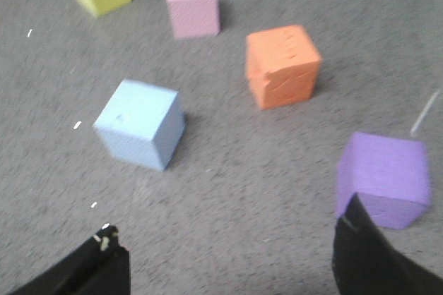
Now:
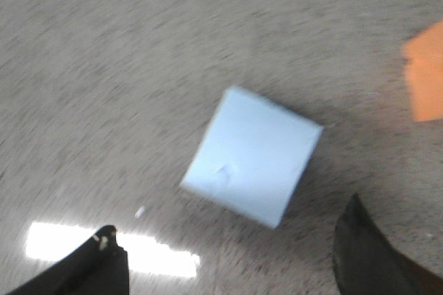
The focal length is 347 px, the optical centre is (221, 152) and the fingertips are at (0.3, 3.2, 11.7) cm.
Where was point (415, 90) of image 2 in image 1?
[256, 94]
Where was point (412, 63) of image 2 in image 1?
[252, 79]
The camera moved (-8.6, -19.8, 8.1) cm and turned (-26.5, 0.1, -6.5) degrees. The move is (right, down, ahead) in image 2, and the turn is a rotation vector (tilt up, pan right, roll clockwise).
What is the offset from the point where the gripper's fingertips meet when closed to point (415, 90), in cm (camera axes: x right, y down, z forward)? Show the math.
In image 1: (256, 94)
Lens distortion: small
Without the rotation = (256, 94) rotated by (26.5, -0.1, 6.5) degrees = (281, -94)
Shift in y = -94 − 90 = -184 px
Pixels from centre = -94 − 152 = -246 px
Depth = (focal length × move down − pixels from centre × move ahead) / shift = (347 × (-19.8) − (-246) × 8.1) / (-184) = (-6870.6 − (-1992.6)) / (-184) = -4878 / (-184) = 26.5 cm
Right of the camera ≈ 14.6 cm
Down from the camera ≈ -4.7 cm
From the fingertips = (right, down, depth) − fingertips = (14.6, -4.7, 26.5) − (0.3, 3.2, 11.7) = (14.3, -7.9, 14.8) cm
Would closing now pinch that exact spot? no
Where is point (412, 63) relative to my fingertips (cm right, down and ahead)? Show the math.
In image 1: (252, 79)
Lens distortion: small
Without the rotation = (252, 79) rotated by (26.5, -0.1, 6.5) degrees = (280, -117)
Shift in y = -117 − 63 = -180 px
Pixels from centre = -117 − 152 = -269 px
Depth = (focal length × move down − pixels from centre × move ahead) / shift = (347 × (-19.8) − (-269) × 8.1) / (-180) = (-6870.6 − (-2178.9)) / (-180) = -4691.7 / (-180) = 26.1 cm
Right of the camera = (x − centre x) × depth / focal length = (412 − 221) × 26.1 / 347 = 14.4 cm
Down from the camera = (y − centre y) × depth / focal length = (63 − 152) × 26.1 / 347 = -6.7 cm
From the fingertips = (right, down, depth) − fingertips = (14.4, -6.7, 26.1) − (0.3, 3.2, 11.7) = (14.1, -9.9, 14.4) cm
Would closing now pinch that exact spot? no
